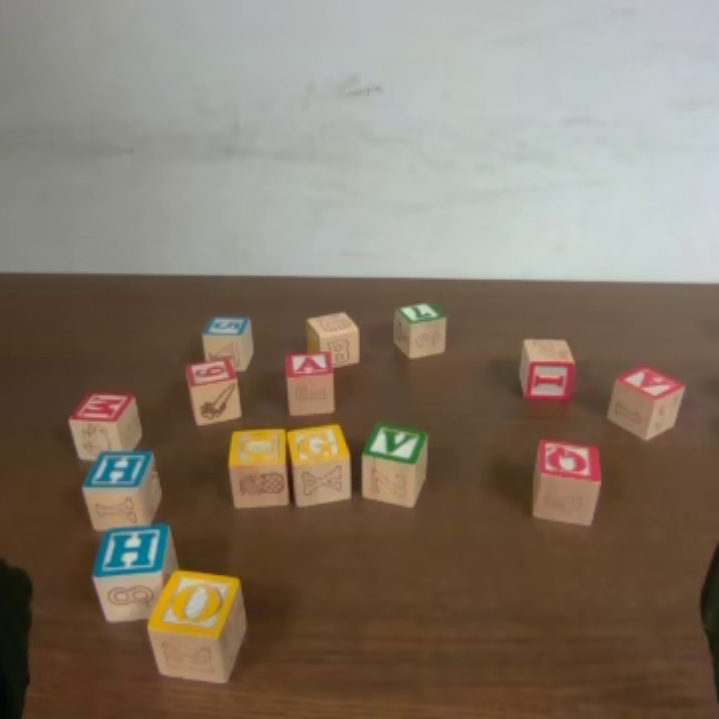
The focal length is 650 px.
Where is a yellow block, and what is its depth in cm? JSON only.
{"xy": [196, 600], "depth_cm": 26.5}
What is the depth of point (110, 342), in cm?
54.4
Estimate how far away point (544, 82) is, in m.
0.55
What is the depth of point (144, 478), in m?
0.33
